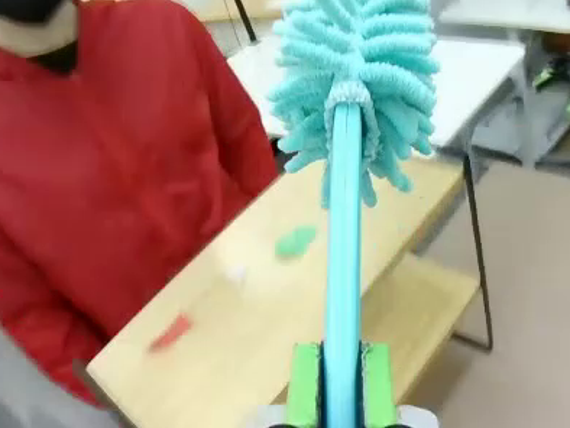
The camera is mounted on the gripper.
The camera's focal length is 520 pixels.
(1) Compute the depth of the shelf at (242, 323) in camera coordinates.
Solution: Looks like 467 millimeters.
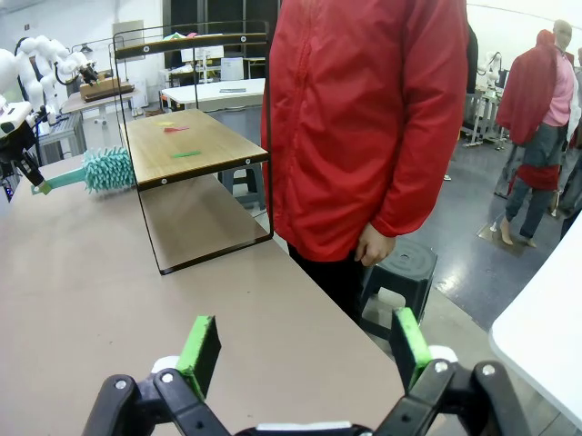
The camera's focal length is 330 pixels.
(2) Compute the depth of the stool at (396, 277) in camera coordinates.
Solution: Looks like 1221 millimeters.
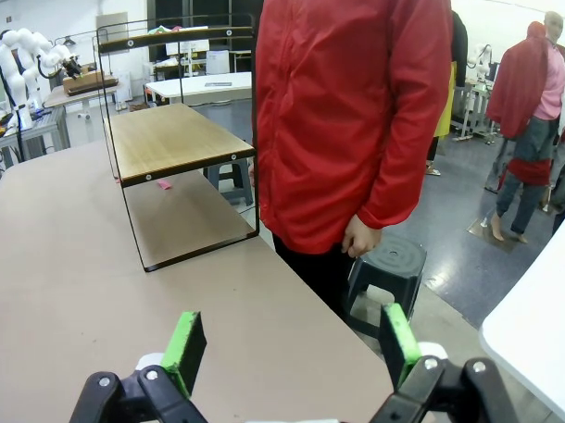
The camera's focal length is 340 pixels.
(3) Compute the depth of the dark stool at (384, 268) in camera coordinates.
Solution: Looks like 1212 millimeters.
